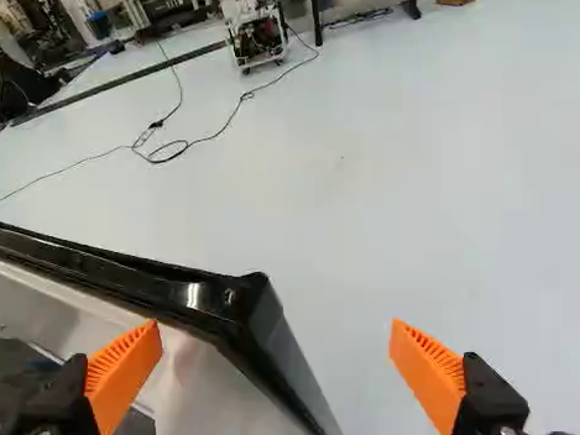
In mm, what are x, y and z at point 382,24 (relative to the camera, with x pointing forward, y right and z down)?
(3203, 903, -1867)

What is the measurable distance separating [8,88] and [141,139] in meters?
3.127

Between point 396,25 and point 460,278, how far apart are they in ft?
9.533

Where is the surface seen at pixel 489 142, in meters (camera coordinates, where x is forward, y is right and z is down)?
(1.516, 0.960, -0.350)

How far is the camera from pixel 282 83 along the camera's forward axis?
2.698 metres

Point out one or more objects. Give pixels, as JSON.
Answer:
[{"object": "door", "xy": [224, 417]}]

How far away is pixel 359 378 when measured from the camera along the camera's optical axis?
2.665 ft

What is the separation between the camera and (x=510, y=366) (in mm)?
771

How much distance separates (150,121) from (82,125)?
1.064 metres

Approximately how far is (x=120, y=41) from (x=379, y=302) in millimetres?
6996

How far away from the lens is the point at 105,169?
2300 millimetres

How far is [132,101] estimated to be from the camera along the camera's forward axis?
3.383 m

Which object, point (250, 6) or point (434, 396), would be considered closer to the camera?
point (434, 396)

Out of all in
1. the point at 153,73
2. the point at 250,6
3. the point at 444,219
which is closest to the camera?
the point at 444,219

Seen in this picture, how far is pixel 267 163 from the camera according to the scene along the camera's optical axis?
5.983ft

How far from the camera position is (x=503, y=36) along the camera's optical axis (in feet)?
7.738

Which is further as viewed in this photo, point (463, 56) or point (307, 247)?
point (463, 56)

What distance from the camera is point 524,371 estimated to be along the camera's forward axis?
0.755 meters
